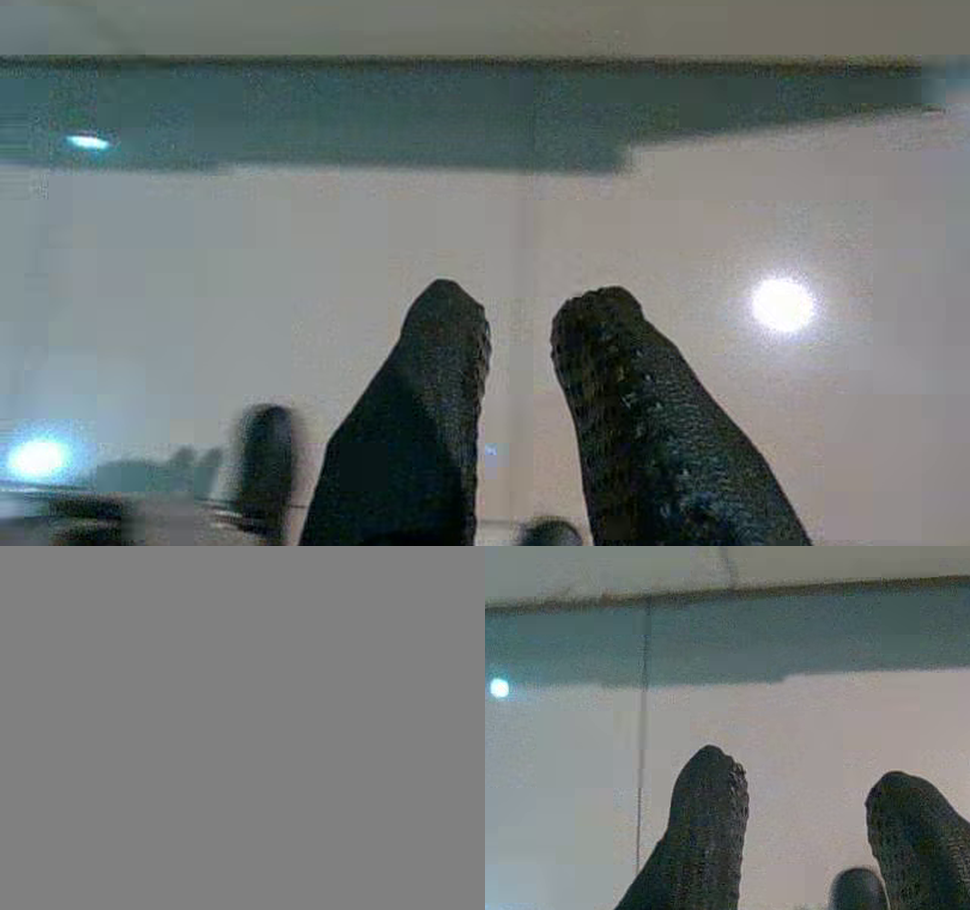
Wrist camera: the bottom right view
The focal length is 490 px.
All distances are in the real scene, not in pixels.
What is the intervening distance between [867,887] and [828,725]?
8.68 inches

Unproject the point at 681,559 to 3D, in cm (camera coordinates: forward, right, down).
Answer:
(63.3, -5.7, -20.9)

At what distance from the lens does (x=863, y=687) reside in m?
0.668

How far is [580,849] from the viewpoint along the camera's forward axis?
0.698m

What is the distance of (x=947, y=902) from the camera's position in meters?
0.063

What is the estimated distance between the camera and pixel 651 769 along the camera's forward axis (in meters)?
0.703

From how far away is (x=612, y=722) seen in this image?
732 mm

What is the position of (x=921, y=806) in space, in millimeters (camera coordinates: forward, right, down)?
(80, 33, 13)

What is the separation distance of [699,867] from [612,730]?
680 millimetres

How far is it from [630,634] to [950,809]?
71.5 cm

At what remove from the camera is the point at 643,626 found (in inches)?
29.64

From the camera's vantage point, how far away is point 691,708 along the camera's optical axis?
0.711m

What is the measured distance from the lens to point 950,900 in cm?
6.3

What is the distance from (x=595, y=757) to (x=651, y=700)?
4.54 inches

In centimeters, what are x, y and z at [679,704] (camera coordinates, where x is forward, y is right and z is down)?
(71.6, -6.8, -3.3)

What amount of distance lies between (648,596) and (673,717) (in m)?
0.190

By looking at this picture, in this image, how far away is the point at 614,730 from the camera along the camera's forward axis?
729 mm

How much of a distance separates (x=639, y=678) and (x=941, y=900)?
2.291 feet
